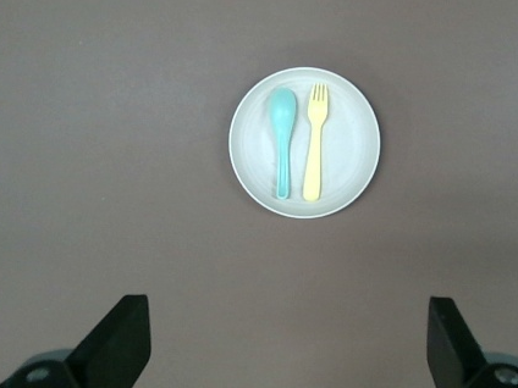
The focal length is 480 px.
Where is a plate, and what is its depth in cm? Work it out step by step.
Pixel: (254, 144)
Opposite edges: (229, 143), (381, 143)
Size in the image = 381 − 229 = 152 px
Actual size ≈ 20.3 cm
Distance from the camera = focal length × actual size ÷ size in the image = 480 × 20.3 ÷ 152 = 64.1 cm
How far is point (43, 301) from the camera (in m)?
0.654
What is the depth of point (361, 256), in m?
0.644
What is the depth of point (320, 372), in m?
0.650
